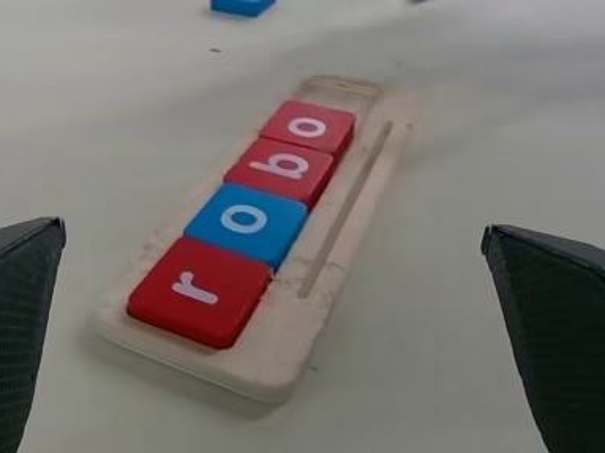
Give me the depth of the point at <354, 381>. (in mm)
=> Its depth is about 159 millimeters.
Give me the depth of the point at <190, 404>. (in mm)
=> Its depth is about 150 millimeters.
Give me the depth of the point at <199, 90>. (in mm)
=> Its depth is about 275 millimeters.
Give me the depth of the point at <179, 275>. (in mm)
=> Its depth is about 166 millimeters.
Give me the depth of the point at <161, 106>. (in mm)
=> Its depth is about 262 millimeters.
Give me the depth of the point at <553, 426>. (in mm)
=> Its depth is about 87 millimeters.
